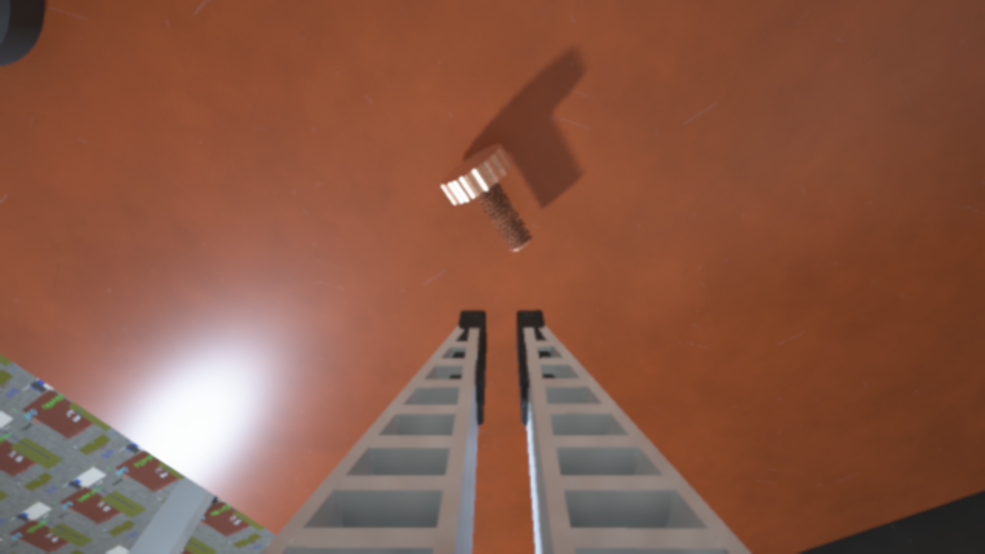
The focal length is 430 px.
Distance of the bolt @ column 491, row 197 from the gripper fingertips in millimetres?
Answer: 109 mm.
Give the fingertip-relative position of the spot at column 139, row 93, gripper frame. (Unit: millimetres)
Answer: Left by 189 mm; up by 64 mm; forward by 127 mm.
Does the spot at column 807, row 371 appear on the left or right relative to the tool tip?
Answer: Right.
